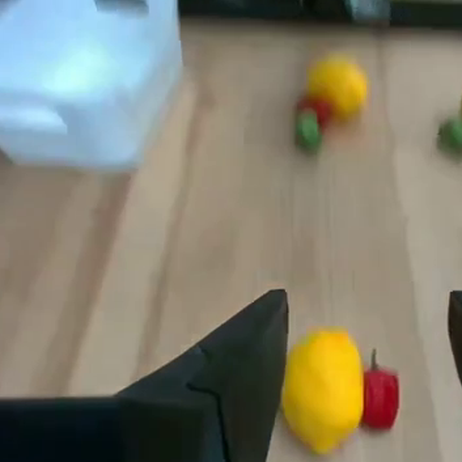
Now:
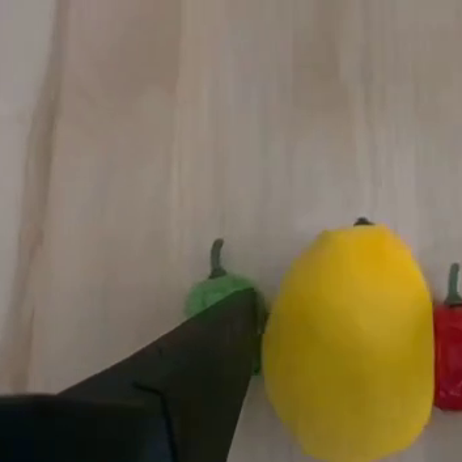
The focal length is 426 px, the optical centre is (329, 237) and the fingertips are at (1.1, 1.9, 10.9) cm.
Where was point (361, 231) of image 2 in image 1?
[332, 329]
